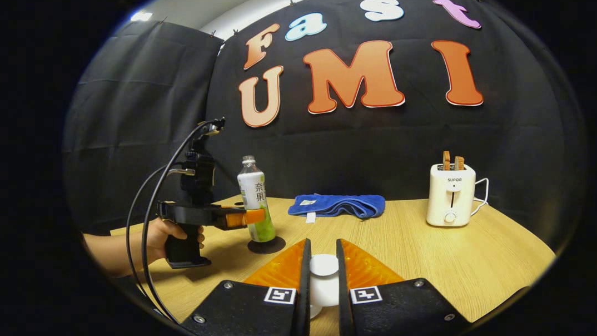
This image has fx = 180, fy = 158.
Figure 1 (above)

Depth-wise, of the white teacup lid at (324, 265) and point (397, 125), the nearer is the white teacup lid at (324, 265).
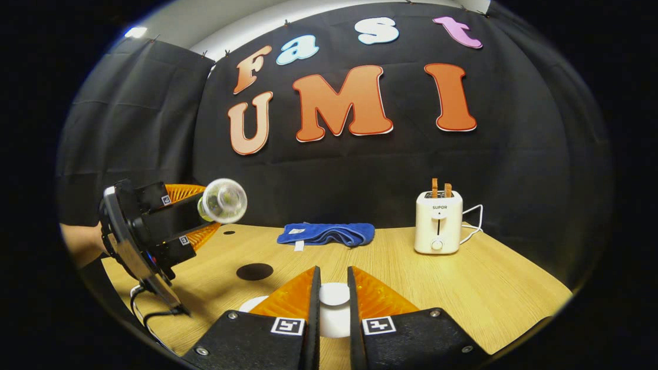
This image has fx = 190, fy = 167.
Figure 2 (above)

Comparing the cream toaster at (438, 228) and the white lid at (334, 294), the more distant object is the cream toaster.
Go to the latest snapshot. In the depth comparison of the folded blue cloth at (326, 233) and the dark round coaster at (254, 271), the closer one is the dark round coaster.
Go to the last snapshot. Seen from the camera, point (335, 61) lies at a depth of 55.8 cm.
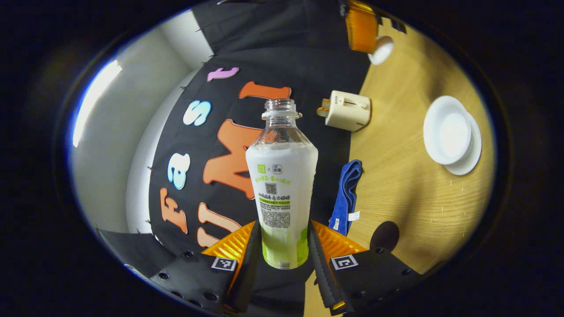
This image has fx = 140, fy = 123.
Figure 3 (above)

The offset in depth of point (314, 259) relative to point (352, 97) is -35.9 cm.
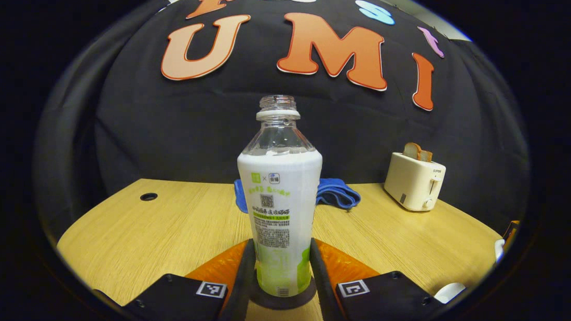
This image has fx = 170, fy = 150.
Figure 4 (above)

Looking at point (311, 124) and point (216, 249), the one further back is point (311, 124).
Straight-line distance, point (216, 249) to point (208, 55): 53.7 cm.
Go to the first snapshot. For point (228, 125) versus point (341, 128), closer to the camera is point (341, 128).
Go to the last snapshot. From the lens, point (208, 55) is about 35.1 cm away.
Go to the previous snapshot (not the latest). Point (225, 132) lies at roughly 63.8 cm from the camera.
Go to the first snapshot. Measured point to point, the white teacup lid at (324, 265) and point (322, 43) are 74.9 cm apart.
